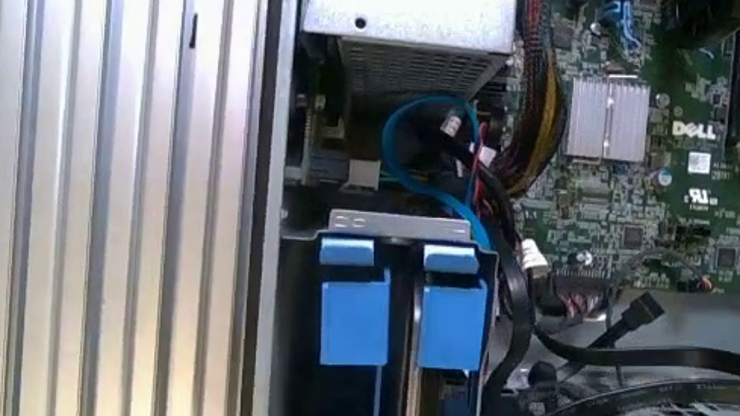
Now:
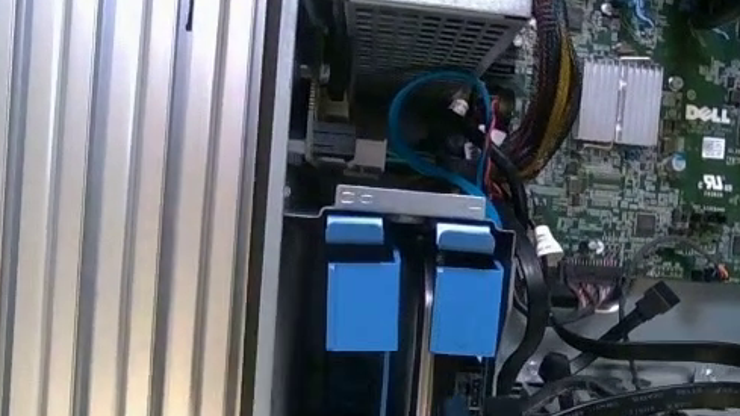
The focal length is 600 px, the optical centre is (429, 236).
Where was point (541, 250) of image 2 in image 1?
[527, 263]
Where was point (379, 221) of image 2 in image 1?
[370, 244]
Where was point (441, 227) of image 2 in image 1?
[428, 249]
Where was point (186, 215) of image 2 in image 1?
[189, 226]
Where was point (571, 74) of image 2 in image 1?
[557, 97]
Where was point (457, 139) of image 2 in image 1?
[449, 156]
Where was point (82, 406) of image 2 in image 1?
[88, 409]
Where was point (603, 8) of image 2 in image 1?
[592, 27]
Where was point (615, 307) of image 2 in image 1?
[602, 316]
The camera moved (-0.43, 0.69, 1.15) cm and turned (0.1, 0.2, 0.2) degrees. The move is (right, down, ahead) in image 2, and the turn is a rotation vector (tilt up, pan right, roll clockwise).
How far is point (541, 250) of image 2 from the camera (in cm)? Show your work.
Match in image 1: (527, 263)
Lens distortion: small
With the camera's turn undone = (527, 263) rotated by (-0.1, -0.2, -0.2) degrees = (525, 264)
Shift in x = 525 - 541 = -16 px
Pixels from centre = 525 - 429 = 96 px
Depth = (focal length * move right - pixels from centre * move ahead) / shift = (600 * (-0.43) - 96 * 1.15) / (-16) = (-258 - 110.4) / (-16) = -368.4 / (-16) = 23.0 cm
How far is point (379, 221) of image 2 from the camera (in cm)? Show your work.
Match in image 1: (370, 244)
Lens distortion: small
With the camera's turn undone = (370, 244) rotated by (-0.1, -0.2, -0.2) degrees = (368, 245)
Shift in y = 245 - 221 = 24 px
Pixels from centre = 245 - 236 = 9 px
Depth = (focal length * move down - pixels from centre * move ahead) / shift = (600 * 0.69 - 9 * 1.15) / 24 = (414 - 10.35) / 24 = 403.65 / 24 = 16.8 cm
